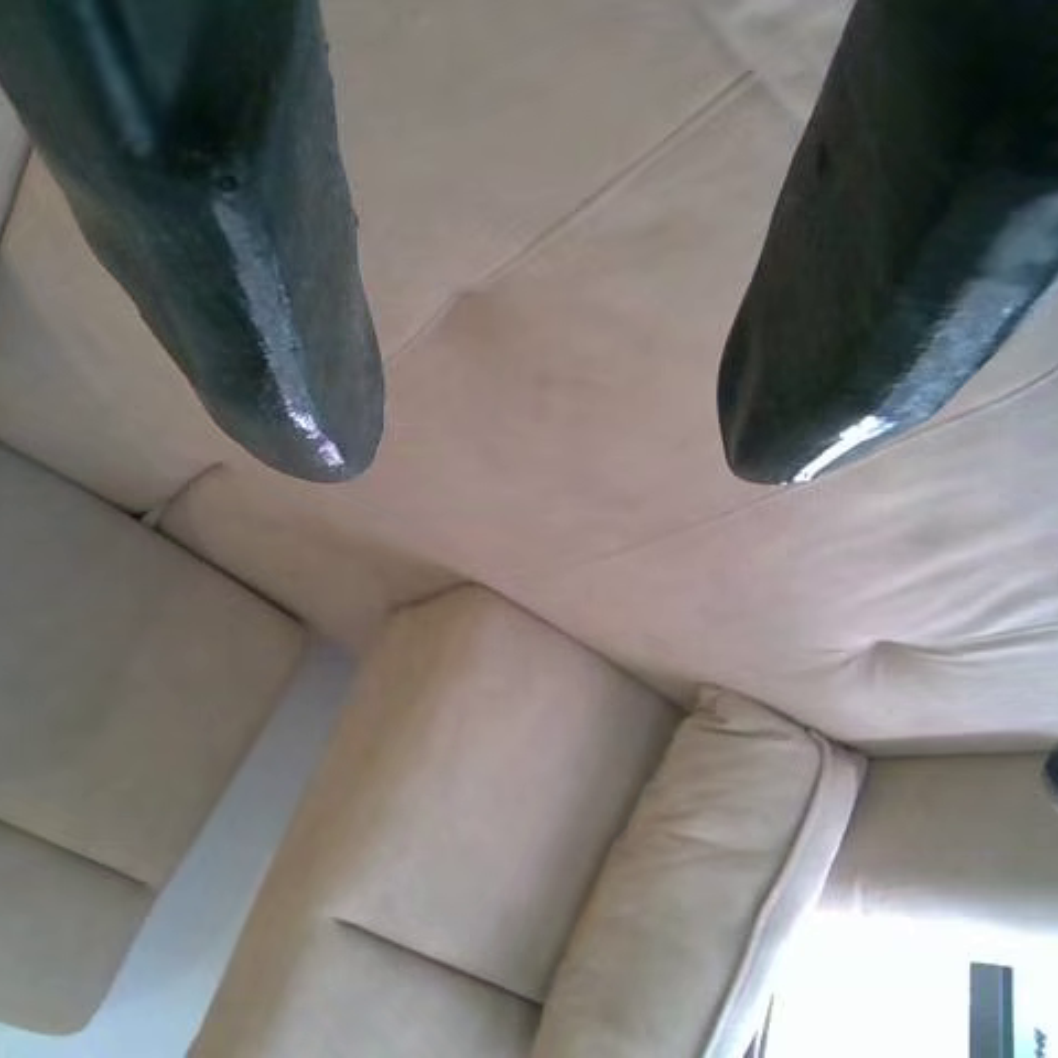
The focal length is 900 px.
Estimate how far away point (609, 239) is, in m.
0.529
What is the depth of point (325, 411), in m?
0.080
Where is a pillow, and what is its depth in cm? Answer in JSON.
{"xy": [721, 858], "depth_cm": 94.9}
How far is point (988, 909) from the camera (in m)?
0.901
